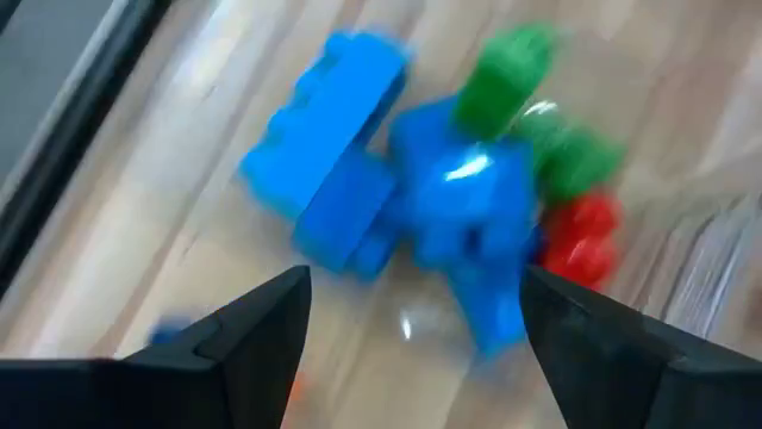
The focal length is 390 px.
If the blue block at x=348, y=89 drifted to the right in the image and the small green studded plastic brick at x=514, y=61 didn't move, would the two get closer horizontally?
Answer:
yes
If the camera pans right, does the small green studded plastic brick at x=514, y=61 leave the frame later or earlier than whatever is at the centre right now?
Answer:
later
